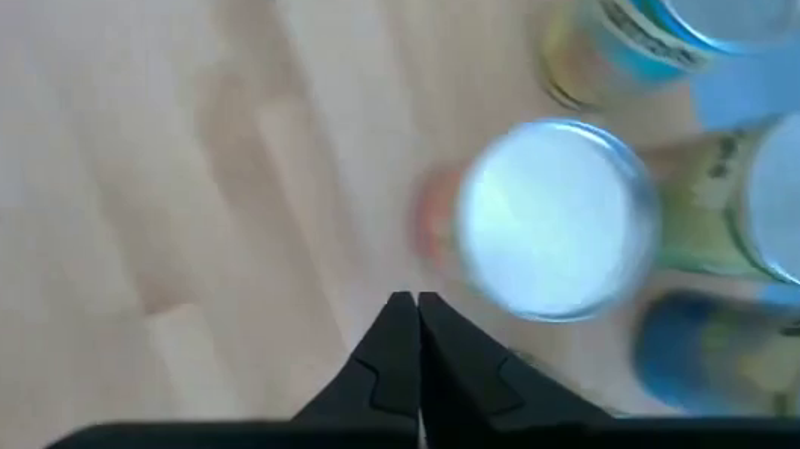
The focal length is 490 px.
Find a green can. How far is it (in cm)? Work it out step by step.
Position in the image: (753, 185)
Opposite edges: (752, 124), (752, 277)
Size in pixels = 277 - 124 = 153 px
Physical size ≈ 5.7 cm
Depth = focal length · physical size / size in pixels = 490 · 5.7 / 153 = 18.3 cm
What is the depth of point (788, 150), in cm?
17.0
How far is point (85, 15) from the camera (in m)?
0.382
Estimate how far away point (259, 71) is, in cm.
39.4
